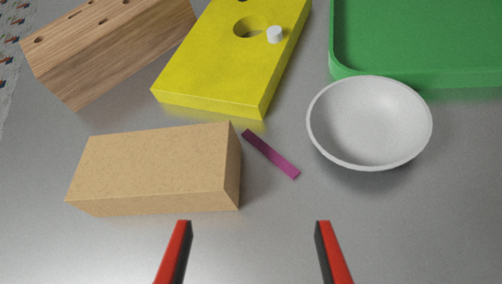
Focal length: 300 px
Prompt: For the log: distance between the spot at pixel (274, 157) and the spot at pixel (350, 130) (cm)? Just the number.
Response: 7.4

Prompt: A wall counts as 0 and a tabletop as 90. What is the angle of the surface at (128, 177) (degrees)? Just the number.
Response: 90

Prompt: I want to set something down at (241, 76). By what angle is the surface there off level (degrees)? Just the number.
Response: 0

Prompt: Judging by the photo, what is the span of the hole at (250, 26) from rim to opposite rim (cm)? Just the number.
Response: 4.4

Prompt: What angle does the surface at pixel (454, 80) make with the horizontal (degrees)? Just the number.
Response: 90

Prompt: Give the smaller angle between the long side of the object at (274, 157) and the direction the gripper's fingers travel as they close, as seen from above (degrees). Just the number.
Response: 48

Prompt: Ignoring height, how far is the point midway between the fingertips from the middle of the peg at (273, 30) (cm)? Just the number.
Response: 24.8

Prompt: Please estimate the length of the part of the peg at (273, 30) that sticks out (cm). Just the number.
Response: 1.1

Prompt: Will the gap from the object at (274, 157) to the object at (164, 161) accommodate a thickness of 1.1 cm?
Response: no

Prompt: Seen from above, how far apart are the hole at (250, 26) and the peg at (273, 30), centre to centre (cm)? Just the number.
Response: 4.4

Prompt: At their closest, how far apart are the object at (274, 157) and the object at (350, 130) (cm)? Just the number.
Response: 2.6

